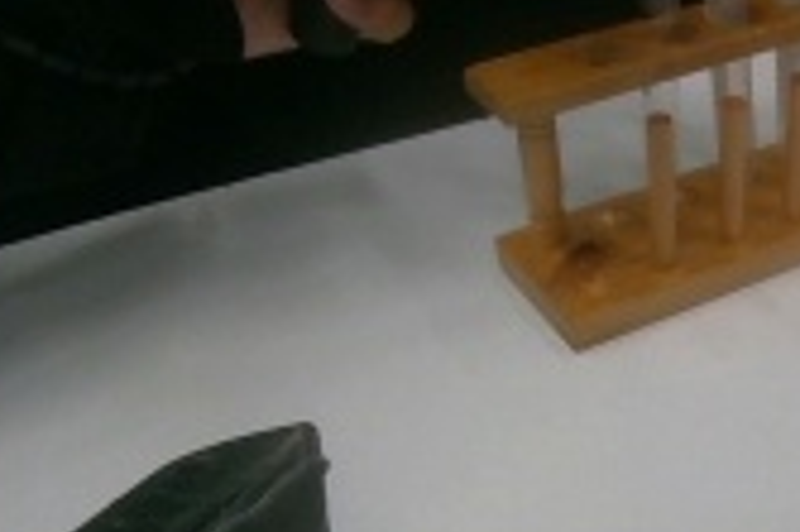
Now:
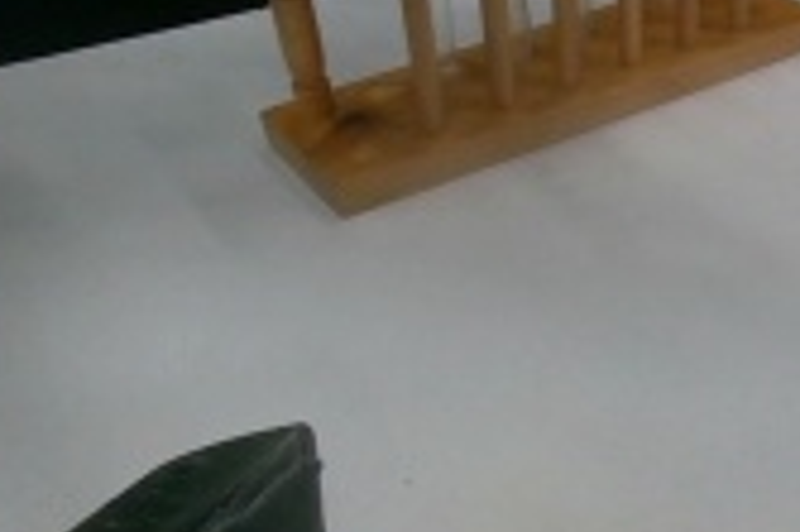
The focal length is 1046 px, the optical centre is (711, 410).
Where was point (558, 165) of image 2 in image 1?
[782, 298]
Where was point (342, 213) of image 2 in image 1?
[575, 347]
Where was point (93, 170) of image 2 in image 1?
[340, 290]
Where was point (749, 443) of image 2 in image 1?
out of view
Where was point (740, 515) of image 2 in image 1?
out of view
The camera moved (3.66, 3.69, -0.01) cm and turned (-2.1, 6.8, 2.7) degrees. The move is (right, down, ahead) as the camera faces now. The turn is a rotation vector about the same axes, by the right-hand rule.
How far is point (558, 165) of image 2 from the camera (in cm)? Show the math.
In image 1: (782, 298)
Lens distortion: small
Without the rotation = (782, 298) rotated by (2.1, -6.8, -2.7) degrees = (651, 259)
Shift in y = 259 - 165 = 94 px
Pixels from centre = 259 - 410 = -151 px
Depth = (focal length × move down - pixels from centre × move ahead) / shift = (1046 × 3.69 - (-151) × (-0.01)) / 94 = (3859.74 - 1.51) / 94 = 3858.23 / 94 = 41.0 cm
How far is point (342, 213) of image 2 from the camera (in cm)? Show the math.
In image 1: (575, 347)
Lens distortion: small
Without the rotation = (575, 347) rotated by (2.1, -6.8, -2.7) degrees = (442, 316)
Shift in y = 316 - 213 = 103 px
Pixels from centre = 316 - 410 = -94 px
Depth = (focal length × move down - pixels from centre × move ahead) / shift = (1046 × 3.69 - (-94) × (-0.01)) / 103 = (3859.74 - 0.94) / 103 = 3858.8 / 103 = 37.5 cm
